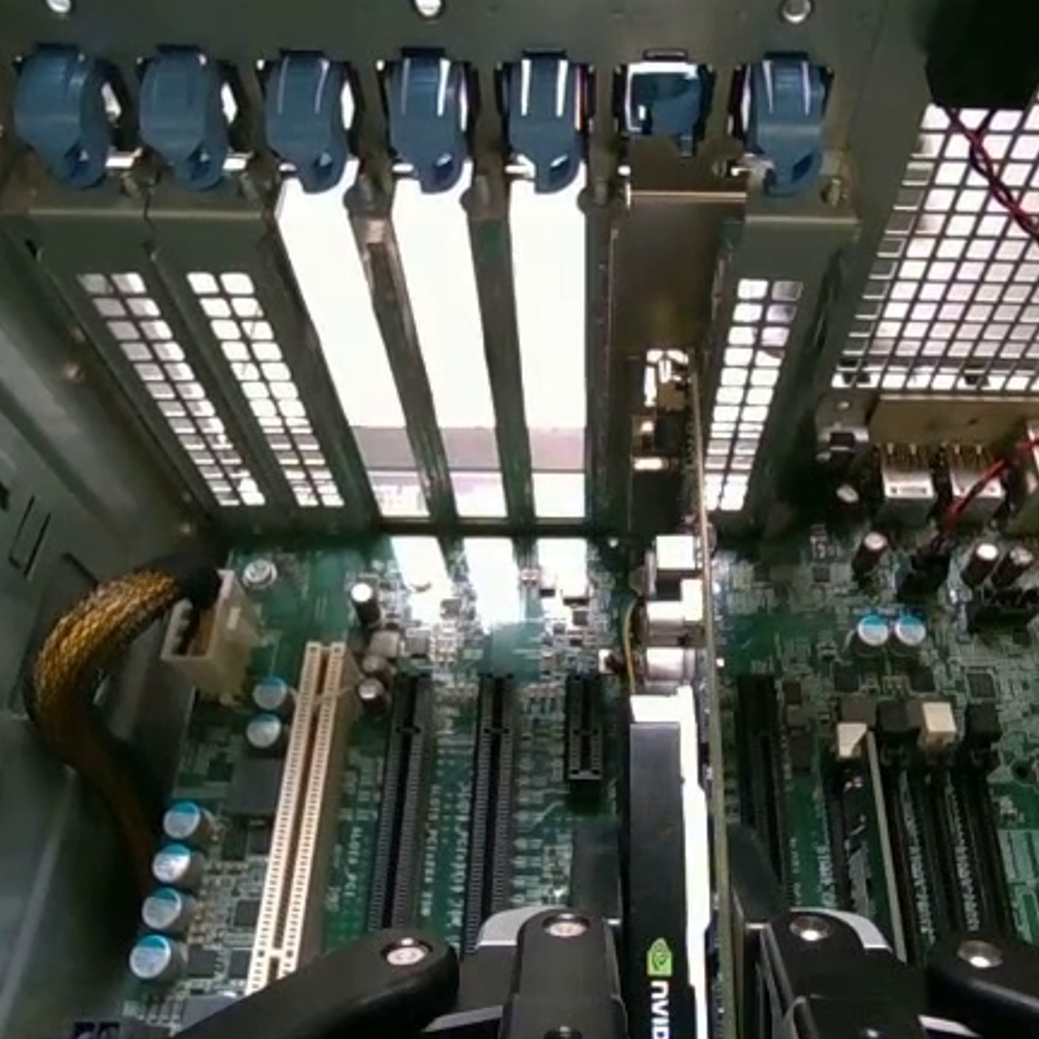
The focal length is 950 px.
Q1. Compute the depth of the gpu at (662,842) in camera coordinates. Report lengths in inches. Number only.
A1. 5.5

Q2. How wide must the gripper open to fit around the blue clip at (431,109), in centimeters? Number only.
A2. 1.3

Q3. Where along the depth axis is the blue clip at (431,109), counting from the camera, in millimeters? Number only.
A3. 155

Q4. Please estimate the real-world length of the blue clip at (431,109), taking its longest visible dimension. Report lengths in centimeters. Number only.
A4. 2.2

